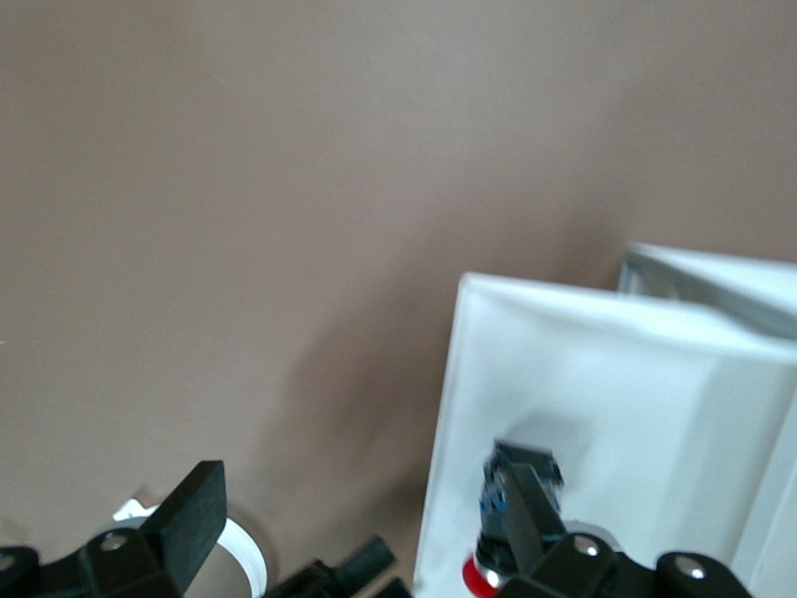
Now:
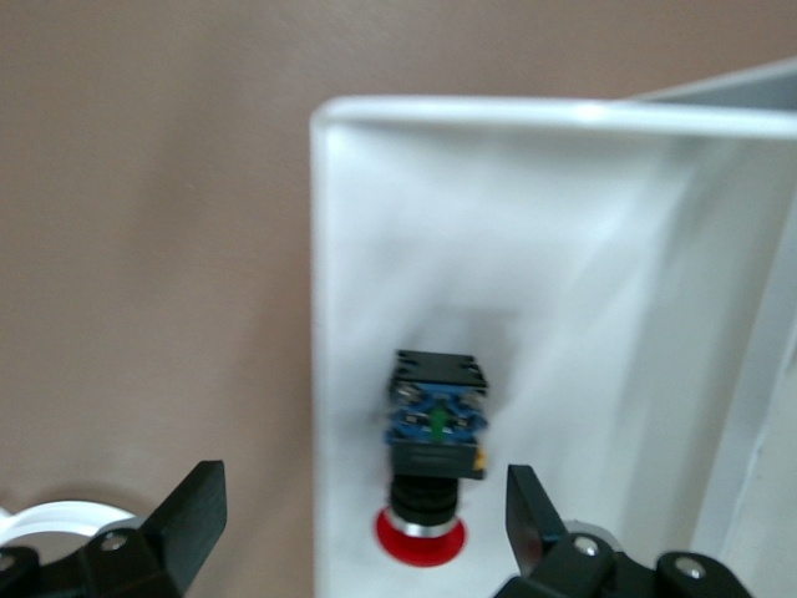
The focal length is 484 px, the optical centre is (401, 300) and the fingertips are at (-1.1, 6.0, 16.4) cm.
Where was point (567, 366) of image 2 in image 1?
[624, 468]
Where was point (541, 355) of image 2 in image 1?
[604, 459]
